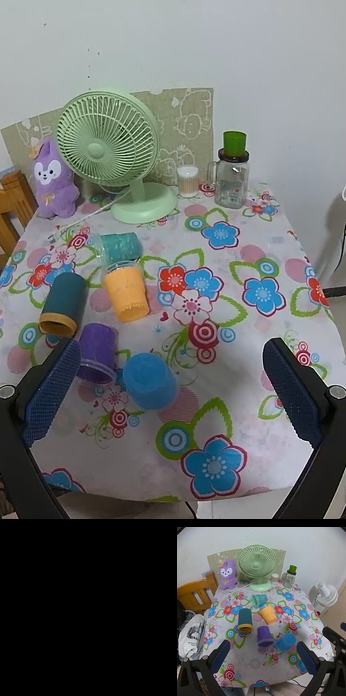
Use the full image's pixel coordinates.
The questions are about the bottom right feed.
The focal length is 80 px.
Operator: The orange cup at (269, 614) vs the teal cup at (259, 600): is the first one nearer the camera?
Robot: yes
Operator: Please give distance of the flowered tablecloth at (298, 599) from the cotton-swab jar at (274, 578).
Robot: 249 mm
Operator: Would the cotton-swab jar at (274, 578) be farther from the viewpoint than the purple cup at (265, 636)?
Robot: yes
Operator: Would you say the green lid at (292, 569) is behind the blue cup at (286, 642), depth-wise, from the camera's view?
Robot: yes
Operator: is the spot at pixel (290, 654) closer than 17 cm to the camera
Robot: no
